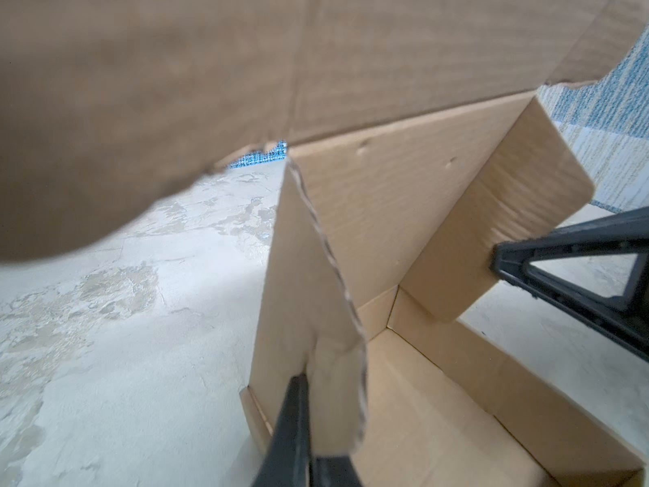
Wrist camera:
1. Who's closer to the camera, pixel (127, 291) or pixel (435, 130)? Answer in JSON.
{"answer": "pixel (435, 130)"}
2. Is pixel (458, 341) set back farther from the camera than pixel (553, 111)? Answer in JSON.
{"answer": false}
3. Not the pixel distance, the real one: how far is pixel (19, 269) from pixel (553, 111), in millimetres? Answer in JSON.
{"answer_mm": 890}
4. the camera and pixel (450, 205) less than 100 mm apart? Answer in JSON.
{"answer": false}
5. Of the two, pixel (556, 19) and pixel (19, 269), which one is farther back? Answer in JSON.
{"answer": "pixel (19, 269)"}
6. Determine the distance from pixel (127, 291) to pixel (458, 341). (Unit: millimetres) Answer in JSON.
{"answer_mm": 316}
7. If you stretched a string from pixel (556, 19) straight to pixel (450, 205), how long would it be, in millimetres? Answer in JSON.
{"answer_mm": 87}
